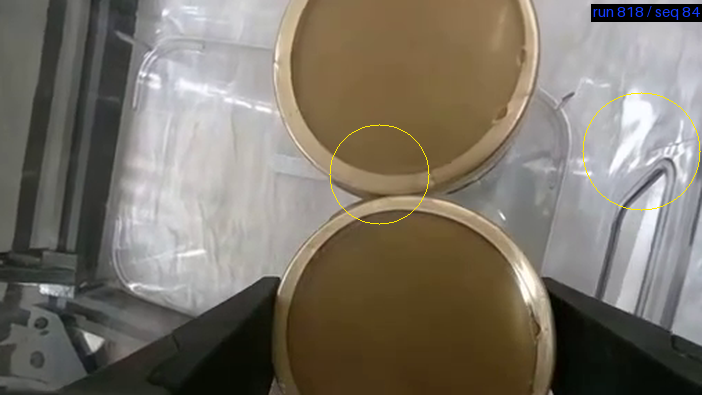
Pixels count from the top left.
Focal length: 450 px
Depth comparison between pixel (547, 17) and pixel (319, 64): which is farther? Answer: pixel (547, 17)
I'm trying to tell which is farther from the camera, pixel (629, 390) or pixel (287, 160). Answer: pixel (287, 160)
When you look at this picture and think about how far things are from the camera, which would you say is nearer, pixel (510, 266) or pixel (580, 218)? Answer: pixel (510, 266)
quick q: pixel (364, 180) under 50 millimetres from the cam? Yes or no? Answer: No
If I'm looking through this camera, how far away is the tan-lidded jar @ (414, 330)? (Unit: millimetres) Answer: 86
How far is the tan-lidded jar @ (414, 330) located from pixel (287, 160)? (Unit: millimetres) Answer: 162
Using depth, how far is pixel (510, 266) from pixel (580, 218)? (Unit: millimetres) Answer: 128
